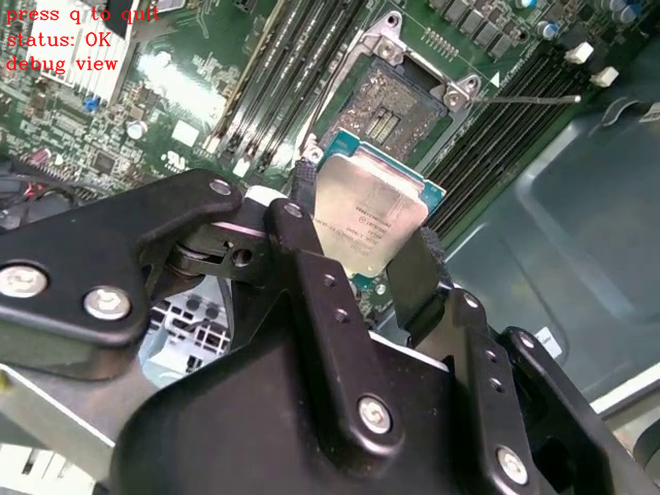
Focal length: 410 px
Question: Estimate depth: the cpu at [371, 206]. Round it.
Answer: The cpu at [371, 206] is at a depth of 6 inches.

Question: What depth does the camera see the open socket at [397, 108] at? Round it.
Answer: In this image, the depth of the open socket at [397, 108] is roughly 9 inches.

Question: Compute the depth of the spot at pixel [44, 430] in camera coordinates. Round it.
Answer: The spot at pixel [44, 430] is at a depth of 2 inches.

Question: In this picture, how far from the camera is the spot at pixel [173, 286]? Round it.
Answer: As far as I can tell, the spot at pixel [173, 286] is 4 inches from the camera.

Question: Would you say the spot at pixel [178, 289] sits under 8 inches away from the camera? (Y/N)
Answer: Y

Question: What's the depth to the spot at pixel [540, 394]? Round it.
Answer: The spot at pixel [540, 394] has a depth from the camera of 4 inches.

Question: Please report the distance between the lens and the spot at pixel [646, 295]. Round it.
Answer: The spot at pixel [646, 295] is at a depth of 6 inches.

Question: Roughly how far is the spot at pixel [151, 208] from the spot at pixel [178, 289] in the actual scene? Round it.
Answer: The segment joining the spot at pixel [151, 208] and the spot at pixel [178, 289] has a length of 1 inch.

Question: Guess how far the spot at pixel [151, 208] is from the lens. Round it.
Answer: The depth of the spot at pixel [151, 208] is 3 inches.

